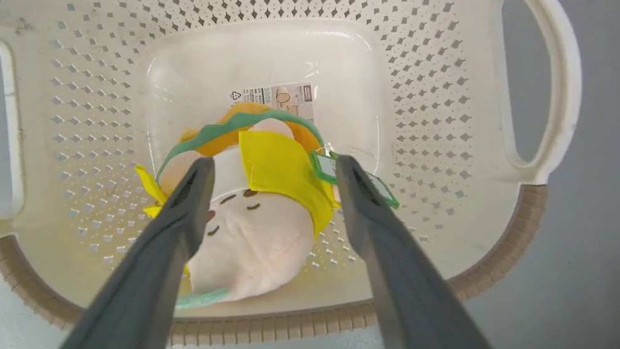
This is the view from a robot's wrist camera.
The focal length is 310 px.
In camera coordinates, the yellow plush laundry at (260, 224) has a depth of 154 mm.
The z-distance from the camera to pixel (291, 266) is 162 mm.
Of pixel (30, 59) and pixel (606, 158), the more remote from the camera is pixel (606, 158).
